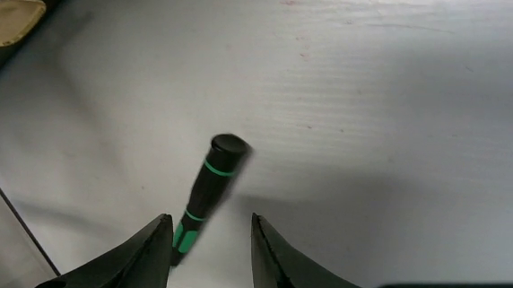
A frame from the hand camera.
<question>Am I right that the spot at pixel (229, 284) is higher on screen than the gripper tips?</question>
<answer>No.</answer>
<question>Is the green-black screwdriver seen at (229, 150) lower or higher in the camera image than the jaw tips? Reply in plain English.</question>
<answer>The green-black screwdriver seen at (229, 150) is higher in the camera image.</answer>
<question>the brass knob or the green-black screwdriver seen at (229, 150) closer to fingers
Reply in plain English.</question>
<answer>The jaws are nearer to one of the brass knob and the green-black screwdriver seen at (229, 150), namely the green-black screwdriver.</answer>
